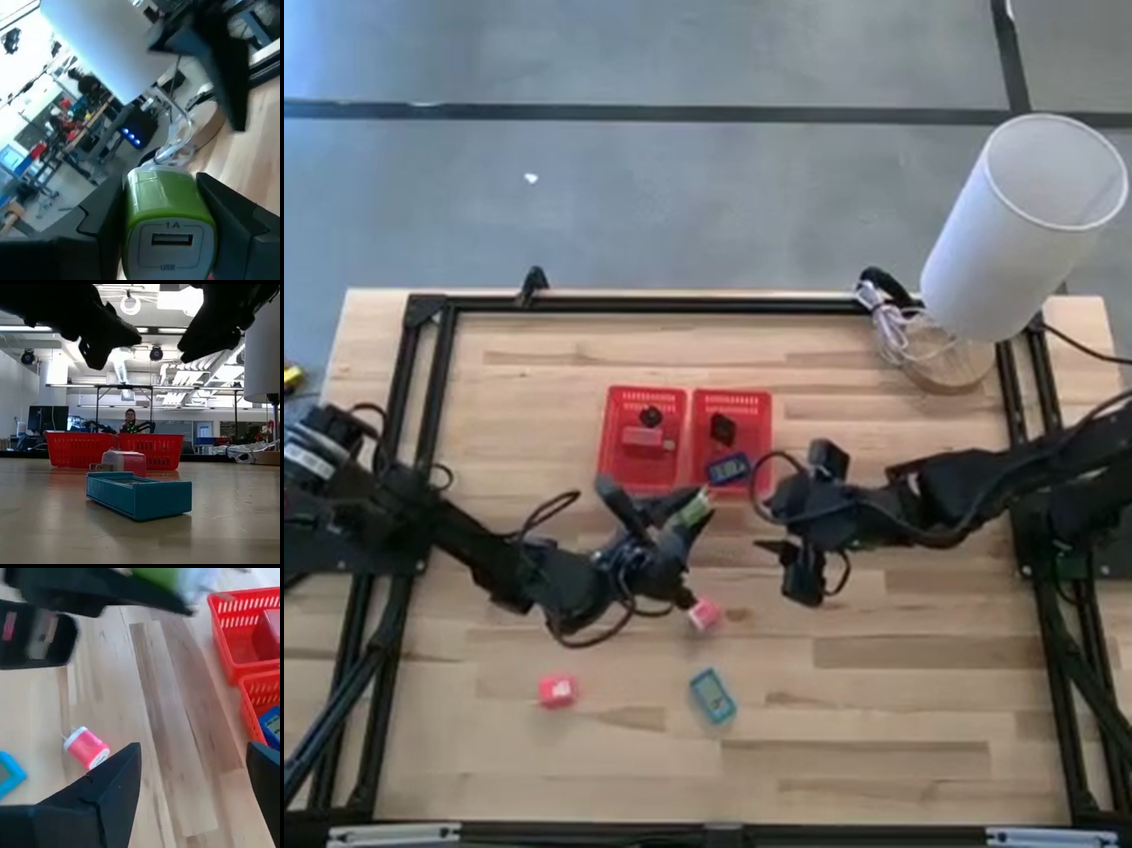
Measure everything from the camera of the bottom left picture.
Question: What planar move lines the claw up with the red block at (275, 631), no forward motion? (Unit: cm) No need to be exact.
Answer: Adjust 11 cm right and 4 cm up.

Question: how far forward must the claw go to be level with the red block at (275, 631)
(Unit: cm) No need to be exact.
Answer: That'd be 21 cm.

